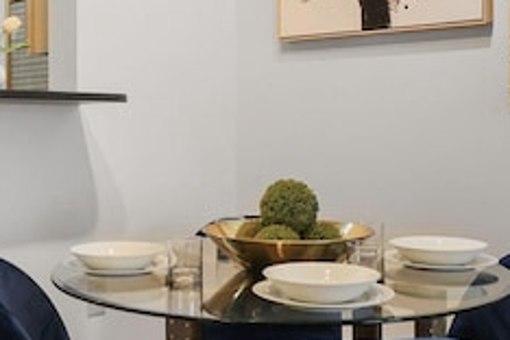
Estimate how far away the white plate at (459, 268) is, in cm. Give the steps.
Edge pixels: (406, 268), (497, 260)
Actual span ≈ 21.6 cm
Span in pixels = √((497 − 406)² + (268 − 260)²) = 91 px
Focal length ≈ 830 px
Distance = focal length × actual span ÷ span in pixels = 830 × 21.6 ÷ 91 = 197.0 cm
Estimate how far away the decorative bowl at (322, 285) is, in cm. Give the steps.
Edge pixels: (264, 277), (380, 277)
Actual span ≈ 22.1 cm
Span in pixels = 380 − 264 = 116 px
Distance = focal length × actual span ÷ span in pixels = 830 × 22.1 ÷ 116 = 158.1 cm
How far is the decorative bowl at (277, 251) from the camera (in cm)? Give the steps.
Edge pixels: (200, 233), (374, 233)
Actual span ≈ 37.9 cm
Span in pixels = 374 − 200 = 174 px
Distance = focal length × actual span ÷ span in pixels = 830 × 37.9 ÷ 174 = 180.8 cm
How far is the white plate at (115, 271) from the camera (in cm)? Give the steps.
Edge pixels: (81, 266), (159, 266)
Actual span ≈ 17.8 cm
Span in pixels = 159 − 81 = 78 px
Distance = focal length × actual span ÷ span in pixels = 830 × 17.8 ÷ 78 = 189.4 cm
